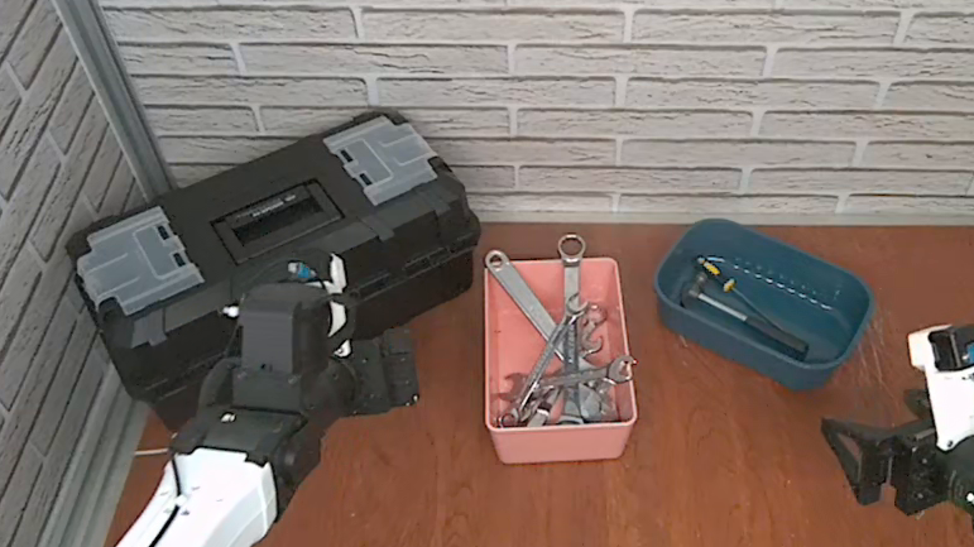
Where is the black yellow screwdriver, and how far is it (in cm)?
(706, 262), 115.7 cm
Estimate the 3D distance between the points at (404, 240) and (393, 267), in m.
0.033
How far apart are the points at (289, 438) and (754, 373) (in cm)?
61.4
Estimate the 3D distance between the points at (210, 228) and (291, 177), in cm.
10.8
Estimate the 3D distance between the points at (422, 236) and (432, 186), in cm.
5.8
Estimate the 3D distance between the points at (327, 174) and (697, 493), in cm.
53.9
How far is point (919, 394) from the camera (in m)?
0.804
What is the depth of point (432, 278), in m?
1.040
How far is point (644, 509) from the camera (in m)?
0.971
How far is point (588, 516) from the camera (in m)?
0.967
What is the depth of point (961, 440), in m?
0.701
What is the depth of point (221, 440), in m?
0.598
